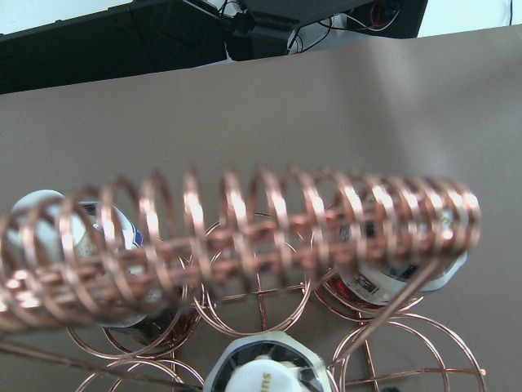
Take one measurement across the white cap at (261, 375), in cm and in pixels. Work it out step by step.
True size ≈ 2.7 cm
Opposite edges: (232, 375), (295, 375)
Size in pixels = 295 − 232 = 63 px
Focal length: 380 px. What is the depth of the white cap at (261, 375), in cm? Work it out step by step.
Depth = focal length × true size ÷ size in pixels = 380 × 2.7 ÷ 63 = 16.3 cm
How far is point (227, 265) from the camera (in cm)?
11.7
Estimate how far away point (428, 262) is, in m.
0.14
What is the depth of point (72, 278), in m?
0.11
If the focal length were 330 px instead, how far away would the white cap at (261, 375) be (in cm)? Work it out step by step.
Depth = focal length × true size ÷ size in pixels = 330 × 2.7 ÷ 63 = 14.1 cm
